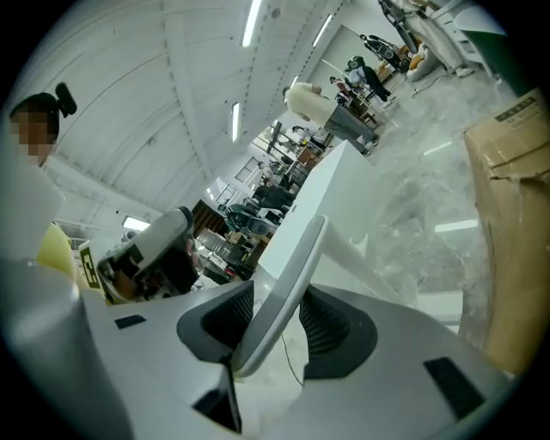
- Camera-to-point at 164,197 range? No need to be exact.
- The depth is 2.5 metres.
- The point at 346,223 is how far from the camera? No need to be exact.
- Estimated at 0.9 metres.
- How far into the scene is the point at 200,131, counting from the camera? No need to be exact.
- It's 2.2 metres away.
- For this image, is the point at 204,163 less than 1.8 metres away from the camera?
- no
